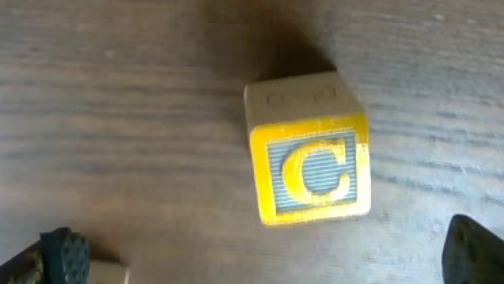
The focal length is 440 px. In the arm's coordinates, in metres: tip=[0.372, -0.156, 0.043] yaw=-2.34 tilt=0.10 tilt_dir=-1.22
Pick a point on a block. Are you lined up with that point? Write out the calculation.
Block: at (306, 113)
Spot straight below the gripper: (240, 142)
Offset right in the image ≈ 0.016 m
Offset up in the image ≈ 0.022 m
Image right, in the arm's axes = (cos(yaw), sin(yaw)) = (cos(-2.34), sin(-2.34)) = (-0.696, -0.718)
Image up, in the arm's axes = (-sin(yaw), cos(yaw)) = (0.718, -0.696)
Move = offset right × image right + offset up × image up = 0.016 × (-0.696, -0.718) + 0.022 × (0.718, -0.696) = (0.005, -0.027) m
New position = tip + move = (0.372, -0.156) + (0.005, -0.027) = (0.377, -0.183) m
Length of the move = √(0.005² + (-0.027)²) = 0.027 m
Lined up (within 0.02 m)? 0.027 ≥ 0.02, so no
